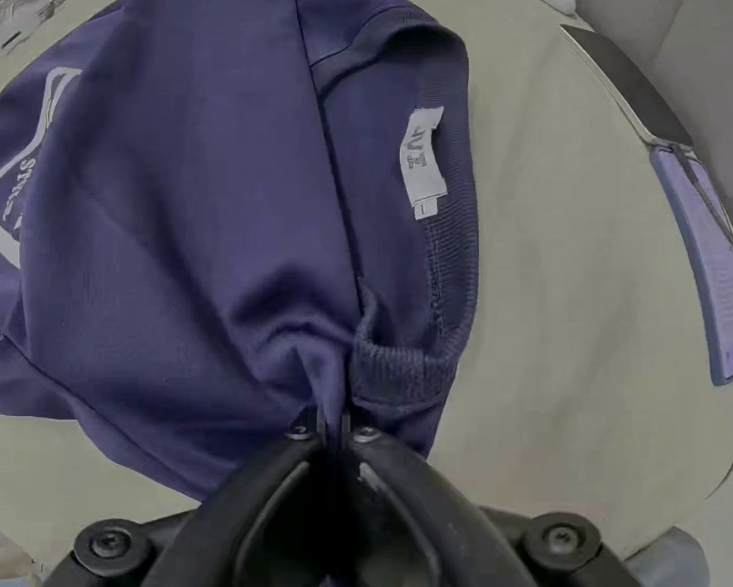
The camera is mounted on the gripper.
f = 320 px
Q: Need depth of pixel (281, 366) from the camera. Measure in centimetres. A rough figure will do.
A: 11 cm from the camera.
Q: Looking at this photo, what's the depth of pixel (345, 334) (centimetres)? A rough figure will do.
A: I'd estimate 11 cm.
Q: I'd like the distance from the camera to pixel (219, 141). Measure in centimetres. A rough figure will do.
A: The camera is 12 cm from pixel (219, 141).
